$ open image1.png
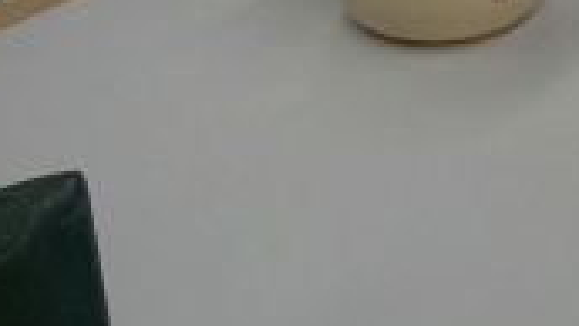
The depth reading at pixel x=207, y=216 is 27.2 cm.
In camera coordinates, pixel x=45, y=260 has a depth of 8.1 cm.
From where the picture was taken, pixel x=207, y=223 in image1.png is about 26.9 cm away.
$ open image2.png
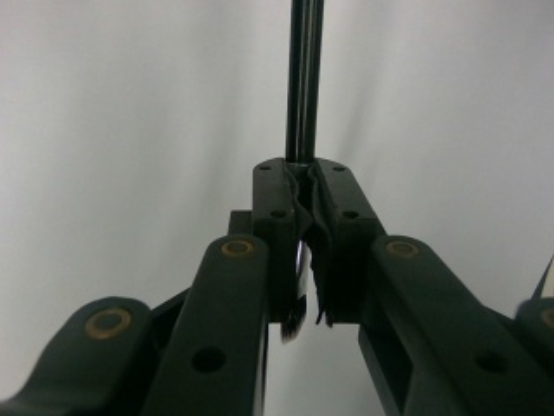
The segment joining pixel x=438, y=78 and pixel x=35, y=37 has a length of 16.1 cm.
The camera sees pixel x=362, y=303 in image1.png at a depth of 22.2 cm.
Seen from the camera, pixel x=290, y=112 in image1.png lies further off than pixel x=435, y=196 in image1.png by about 6.3 cm.
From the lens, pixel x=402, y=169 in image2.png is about 16.1 cm away.
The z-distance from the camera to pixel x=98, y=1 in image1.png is 46.0 cm.
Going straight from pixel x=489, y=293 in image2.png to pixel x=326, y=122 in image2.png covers 11.0 cm.
